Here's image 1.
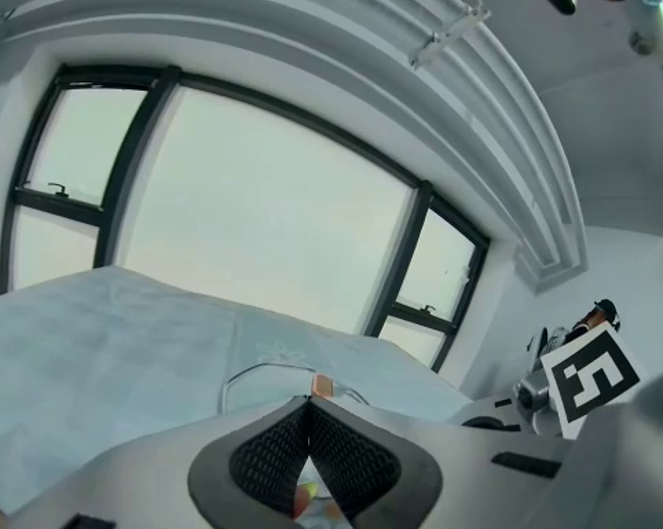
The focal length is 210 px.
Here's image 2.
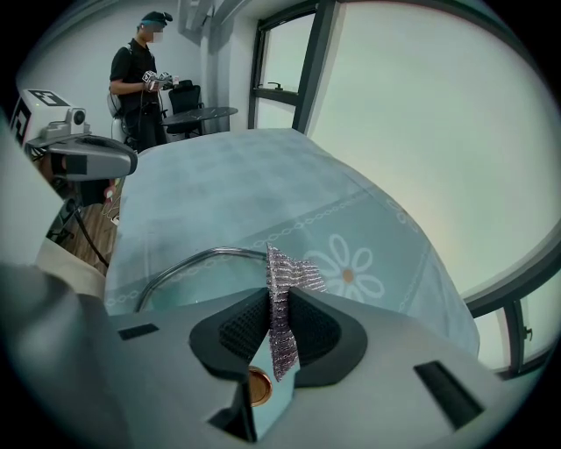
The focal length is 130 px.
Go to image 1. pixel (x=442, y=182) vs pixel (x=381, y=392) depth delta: 83 cm
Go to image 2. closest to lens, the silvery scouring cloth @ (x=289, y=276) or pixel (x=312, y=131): The silvery scouring cloth @ (x=289, y=276)
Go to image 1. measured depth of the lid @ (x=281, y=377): 40 cm
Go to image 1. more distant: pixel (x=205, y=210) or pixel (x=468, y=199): Pixel (x=468, y=199)
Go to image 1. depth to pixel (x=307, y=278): 125 cm
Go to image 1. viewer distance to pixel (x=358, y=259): 137 cm
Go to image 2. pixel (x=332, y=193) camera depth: 34 cm
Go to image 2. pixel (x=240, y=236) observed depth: 22 cm
